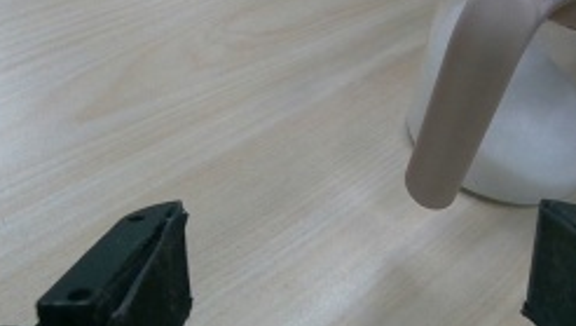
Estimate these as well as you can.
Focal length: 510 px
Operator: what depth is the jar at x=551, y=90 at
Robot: Around 15.0 centimeters.
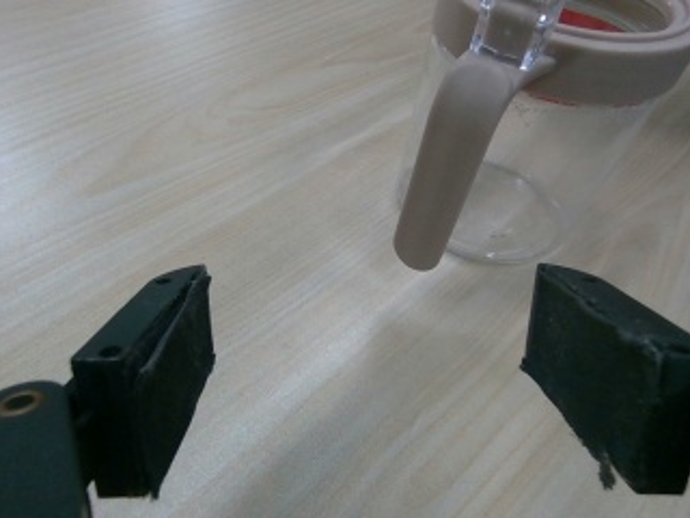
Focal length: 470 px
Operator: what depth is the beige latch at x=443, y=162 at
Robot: Around 12.9 centimeters.
